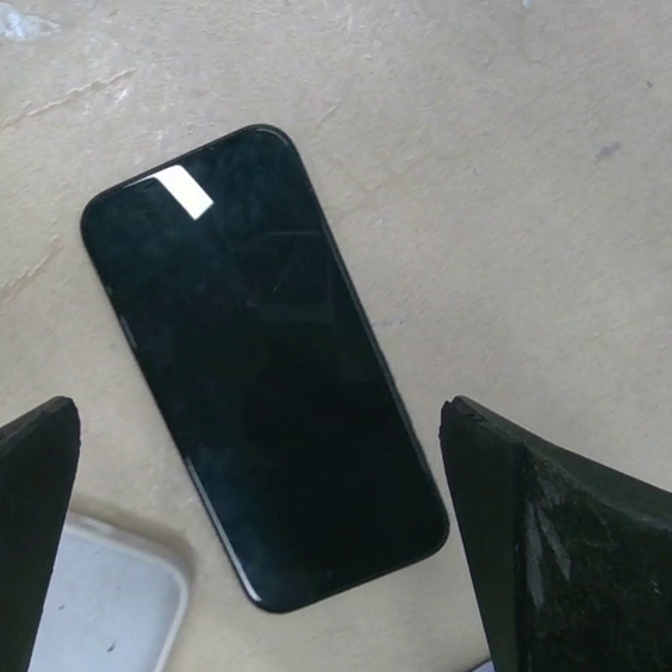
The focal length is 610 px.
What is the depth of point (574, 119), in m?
0.183
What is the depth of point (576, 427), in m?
0.197
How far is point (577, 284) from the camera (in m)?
0.190
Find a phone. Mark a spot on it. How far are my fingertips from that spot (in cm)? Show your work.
Where the fingertips would meet: at (259, 408), depth: about 15.0 cm
Phone: at (207, 238), depth: about 18.4 cm
Forward = object depth - fingertip depth = 18.4 - 15.0 = 3.4 cm
Right of the fingertips: about -1.6 cm
Down from the fingertips: about -4.8 cm
Distance = sqrt(forward^2 + right^2 + down^2) = sqrt(3.4^2 + (-1.6)^2 + (-4.8)^2) = 6.1 cm
